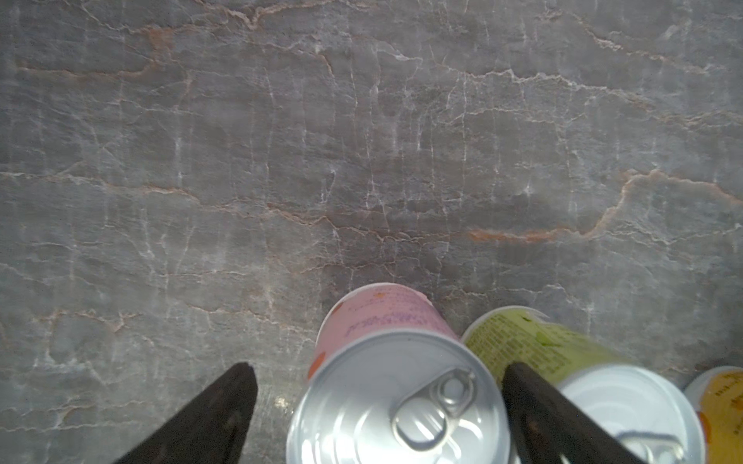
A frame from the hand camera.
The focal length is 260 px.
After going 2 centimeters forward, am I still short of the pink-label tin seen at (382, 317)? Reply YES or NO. NO
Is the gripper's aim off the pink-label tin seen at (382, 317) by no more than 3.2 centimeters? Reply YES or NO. YES
